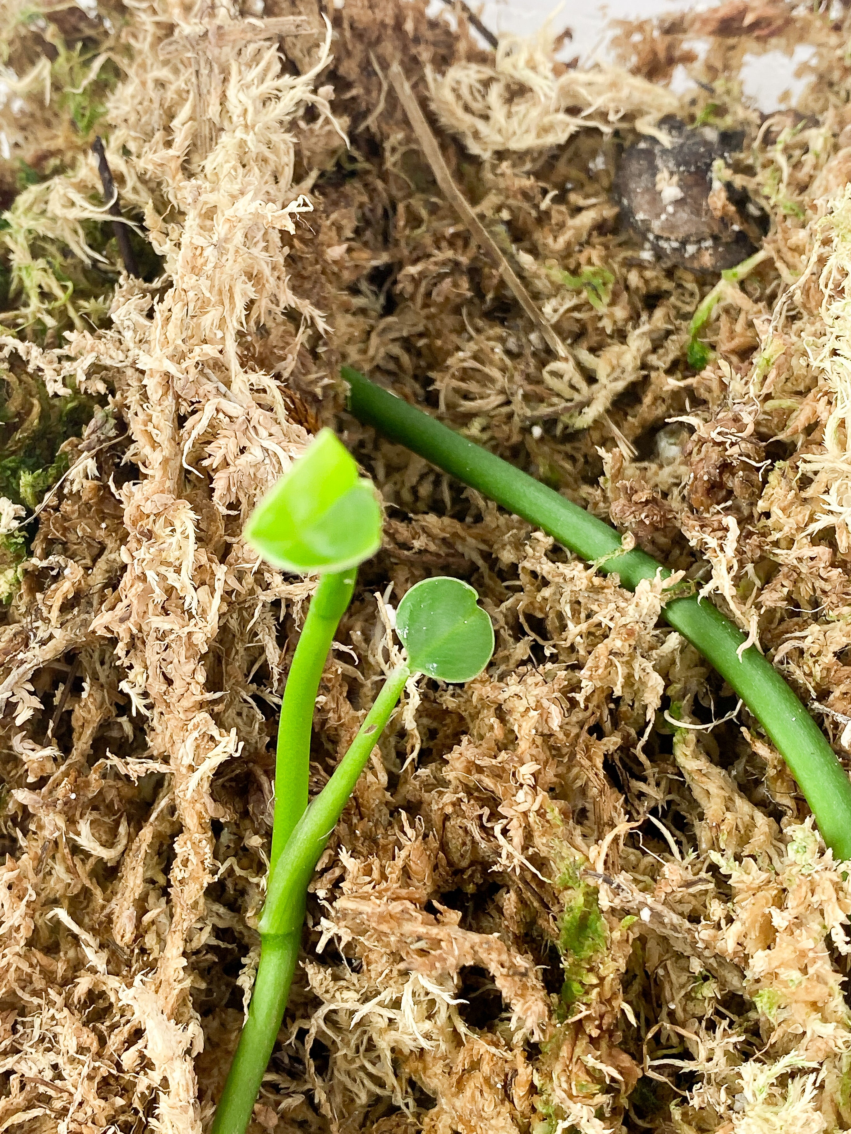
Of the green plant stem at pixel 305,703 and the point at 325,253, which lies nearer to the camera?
green plant stem at pixel 305,703

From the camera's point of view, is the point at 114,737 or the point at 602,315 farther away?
point at 602,315

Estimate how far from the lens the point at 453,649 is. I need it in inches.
4.1

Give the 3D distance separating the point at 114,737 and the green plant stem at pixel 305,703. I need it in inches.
1.5

